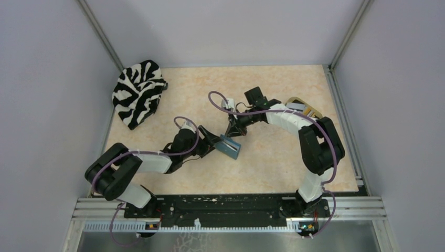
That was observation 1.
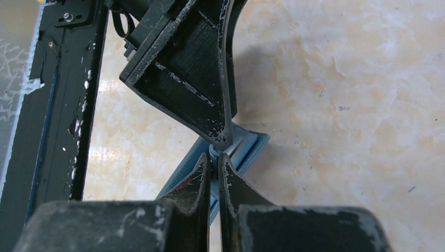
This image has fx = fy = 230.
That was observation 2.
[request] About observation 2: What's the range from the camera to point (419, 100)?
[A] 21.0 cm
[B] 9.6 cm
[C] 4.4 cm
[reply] A
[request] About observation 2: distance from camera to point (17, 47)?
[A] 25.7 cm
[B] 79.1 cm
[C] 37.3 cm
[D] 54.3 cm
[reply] C
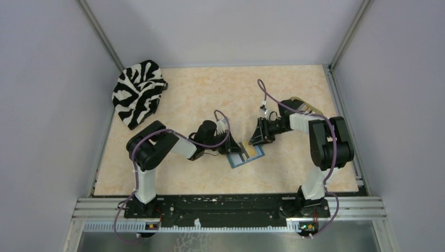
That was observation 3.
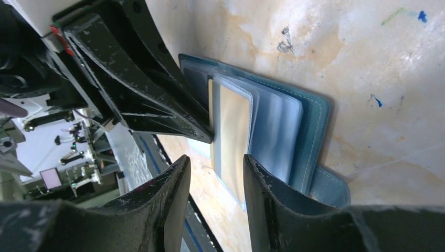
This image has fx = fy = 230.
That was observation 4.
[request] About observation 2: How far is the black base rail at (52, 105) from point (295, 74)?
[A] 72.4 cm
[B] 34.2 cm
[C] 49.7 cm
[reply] B
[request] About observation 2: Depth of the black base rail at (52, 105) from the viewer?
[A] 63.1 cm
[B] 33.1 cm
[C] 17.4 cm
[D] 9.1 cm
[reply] B
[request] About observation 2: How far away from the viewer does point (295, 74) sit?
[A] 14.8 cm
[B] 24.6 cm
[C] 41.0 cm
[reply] B
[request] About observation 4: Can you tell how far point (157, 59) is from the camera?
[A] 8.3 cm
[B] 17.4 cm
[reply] B
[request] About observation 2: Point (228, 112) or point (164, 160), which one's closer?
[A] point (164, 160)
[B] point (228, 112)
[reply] B
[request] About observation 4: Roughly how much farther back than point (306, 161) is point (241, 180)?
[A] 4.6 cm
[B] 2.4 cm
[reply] A
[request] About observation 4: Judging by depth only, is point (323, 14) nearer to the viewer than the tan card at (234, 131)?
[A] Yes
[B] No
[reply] A
